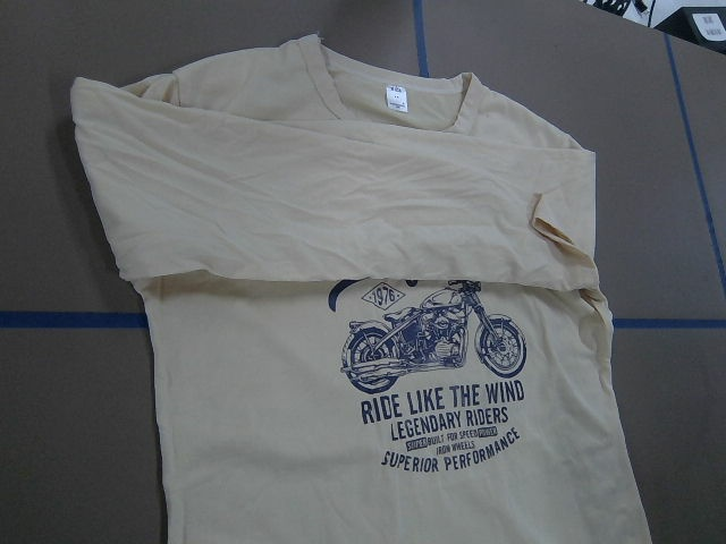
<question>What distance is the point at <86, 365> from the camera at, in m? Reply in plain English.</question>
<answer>Its depth is about 0.321 metres.</answer>
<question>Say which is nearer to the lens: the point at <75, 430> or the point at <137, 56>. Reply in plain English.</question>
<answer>The point at <75, 430> is closer to the camera.</answer>
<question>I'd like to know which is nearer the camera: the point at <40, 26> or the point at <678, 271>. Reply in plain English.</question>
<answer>The point at <40, 26>, by the look of it.</answer>
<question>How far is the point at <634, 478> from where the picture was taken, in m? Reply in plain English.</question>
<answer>Maybe 0.484 metres.</answer>
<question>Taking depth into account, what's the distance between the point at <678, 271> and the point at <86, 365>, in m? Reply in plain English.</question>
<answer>Roughly 0.594 metres in a straight line.</answer>
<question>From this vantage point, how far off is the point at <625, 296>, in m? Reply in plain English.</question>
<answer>Around 0.547 metres.</answer>
